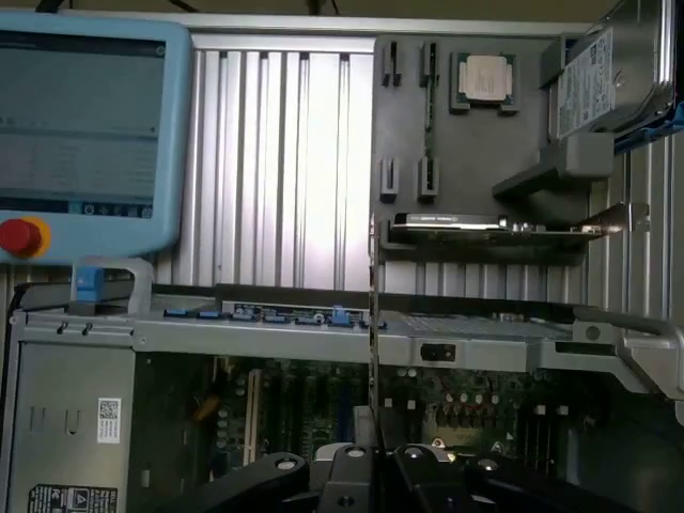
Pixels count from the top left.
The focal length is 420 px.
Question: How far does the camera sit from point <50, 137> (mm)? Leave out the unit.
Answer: 378

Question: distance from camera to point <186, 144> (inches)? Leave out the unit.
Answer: 16.2

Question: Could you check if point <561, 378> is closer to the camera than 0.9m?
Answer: Yes

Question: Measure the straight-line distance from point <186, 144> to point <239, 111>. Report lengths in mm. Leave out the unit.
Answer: 62

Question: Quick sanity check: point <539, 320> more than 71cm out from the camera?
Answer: No

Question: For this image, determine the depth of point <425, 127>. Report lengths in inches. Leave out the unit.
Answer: 15.6

